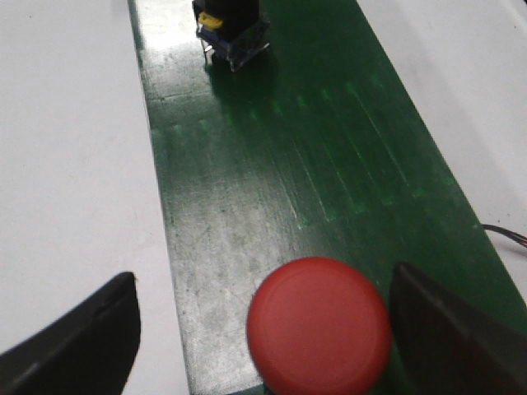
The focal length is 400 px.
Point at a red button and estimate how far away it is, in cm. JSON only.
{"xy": [319, 325], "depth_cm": 10.8}
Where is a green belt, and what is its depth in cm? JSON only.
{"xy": [272, 164], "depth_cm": 21.4}
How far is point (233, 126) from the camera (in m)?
0.227
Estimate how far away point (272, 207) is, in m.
0.203
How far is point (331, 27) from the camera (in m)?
0.258
